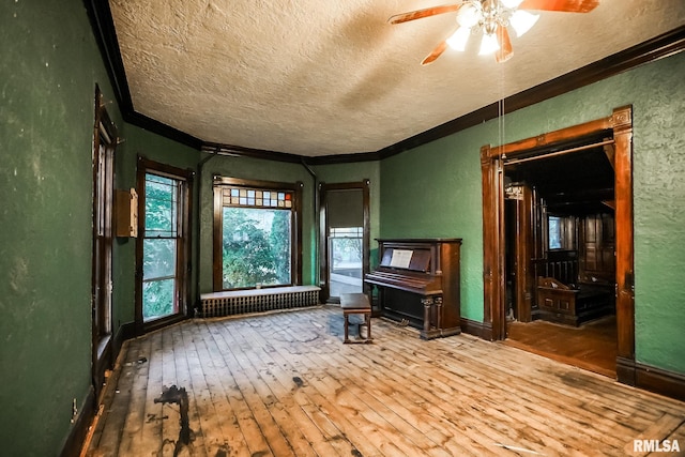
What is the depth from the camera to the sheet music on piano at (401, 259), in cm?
452.9
